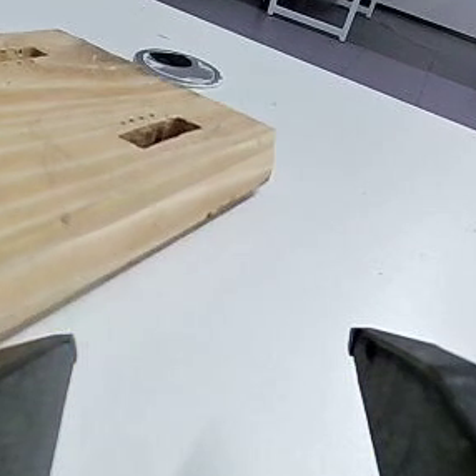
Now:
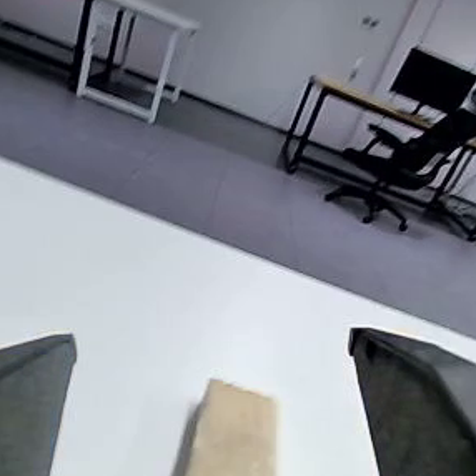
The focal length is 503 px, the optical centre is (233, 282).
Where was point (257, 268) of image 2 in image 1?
out of view
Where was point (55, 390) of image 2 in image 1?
on the gripper
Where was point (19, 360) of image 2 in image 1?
on the gripper
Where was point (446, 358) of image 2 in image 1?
on the gripper
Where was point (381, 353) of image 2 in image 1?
on the gripper
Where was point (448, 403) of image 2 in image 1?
on the gripper
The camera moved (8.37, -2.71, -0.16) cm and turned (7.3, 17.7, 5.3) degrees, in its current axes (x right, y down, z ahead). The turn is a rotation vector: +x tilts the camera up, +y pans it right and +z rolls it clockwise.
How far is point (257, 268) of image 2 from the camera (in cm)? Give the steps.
Match in image 1: out of view, so can't triangulate
Depth by eye ≈ 37.2 cm
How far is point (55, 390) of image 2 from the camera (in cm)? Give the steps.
Match in image 1: it moves with the camera, so can't triangulate
Depth by eye ≈ 9.1 cm
